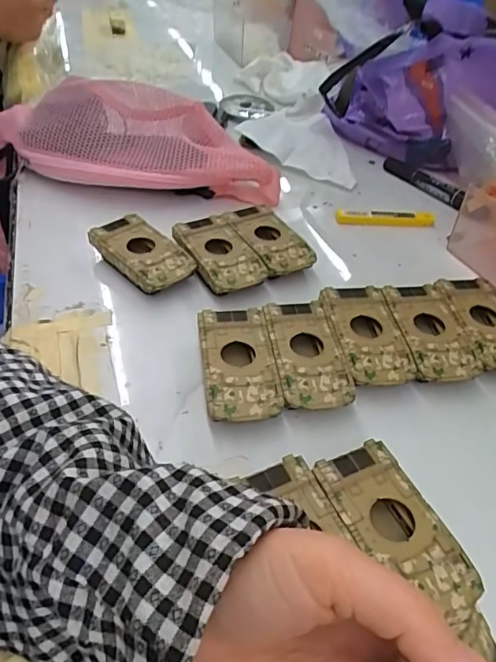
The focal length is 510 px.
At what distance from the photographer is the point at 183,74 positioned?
0.820 meters

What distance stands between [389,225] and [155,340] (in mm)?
293

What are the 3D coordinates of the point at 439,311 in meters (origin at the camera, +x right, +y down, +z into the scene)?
(0.152, -0.015, 0.406)

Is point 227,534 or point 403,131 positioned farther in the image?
point 403,131

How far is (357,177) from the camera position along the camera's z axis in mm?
602

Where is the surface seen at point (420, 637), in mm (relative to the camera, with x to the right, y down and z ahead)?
(51, 91, 152)

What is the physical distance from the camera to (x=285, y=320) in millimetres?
386

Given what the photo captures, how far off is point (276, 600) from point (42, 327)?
298mm

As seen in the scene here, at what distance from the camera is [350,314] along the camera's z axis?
1.304ft

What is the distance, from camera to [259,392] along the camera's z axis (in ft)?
1.103

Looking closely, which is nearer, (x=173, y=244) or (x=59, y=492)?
(x=59, y=492)

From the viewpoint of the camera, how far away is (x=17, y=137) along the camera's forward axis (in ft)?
1.775

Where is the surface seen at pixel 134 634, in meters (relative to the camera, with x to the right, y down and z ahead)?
(-0.035, 0.094, 0.159)

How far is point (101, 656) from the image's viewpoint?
0.565ft

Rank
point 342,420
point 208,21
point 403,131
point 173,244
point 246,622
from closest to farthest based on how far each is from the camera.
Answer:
point 246,622 → point 342,420 → point 173,244 → point 403,131 → point 208,21

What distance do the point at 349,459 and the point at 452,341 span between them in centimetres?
14.2

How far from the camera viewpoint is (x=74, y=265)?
0.462 metres

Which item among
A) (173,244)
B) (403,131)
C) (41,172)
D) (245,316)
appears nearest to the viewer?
(245,316)

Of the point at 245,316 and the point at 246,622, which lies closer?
the point at 246,622

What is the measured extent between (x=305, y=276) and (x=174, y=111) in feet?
0.788

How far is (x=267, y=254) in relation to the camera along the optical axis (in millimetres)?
447

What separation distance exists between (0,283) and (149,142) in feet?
0.992

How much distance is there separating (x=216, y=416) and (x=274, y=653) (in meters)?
0.154
